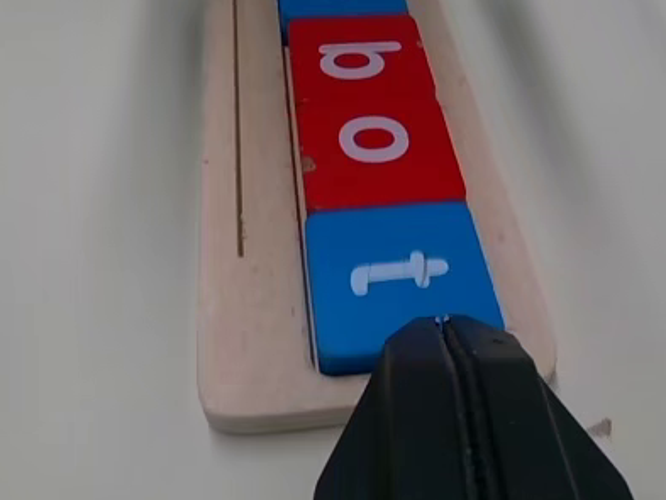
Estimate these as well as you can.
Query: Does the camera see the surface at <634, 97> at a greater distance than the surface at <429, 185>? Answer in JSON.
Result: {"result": true}
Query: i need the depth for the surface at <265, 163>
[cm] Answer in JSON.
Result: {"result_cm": 14.5}
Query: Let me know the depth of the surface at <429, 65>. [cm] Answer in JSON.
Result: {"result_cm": 15.6}
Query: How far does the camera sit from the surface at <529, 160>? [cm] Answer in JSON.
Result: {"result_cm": 15.5}
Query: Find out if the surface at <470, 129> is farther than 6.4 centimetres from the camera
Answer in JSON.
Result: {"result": true}
